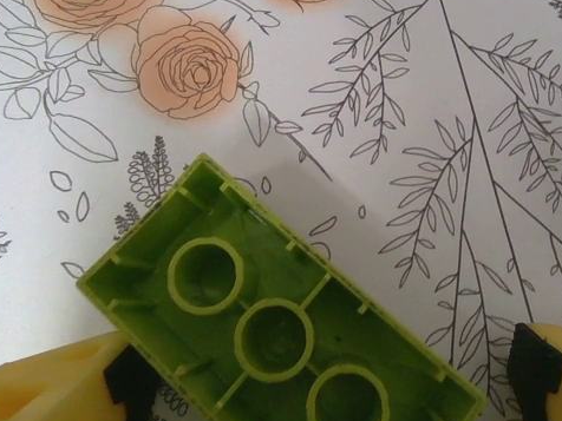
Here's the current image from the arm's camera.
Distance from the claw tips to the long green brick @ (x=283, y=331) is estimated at 12 mm.
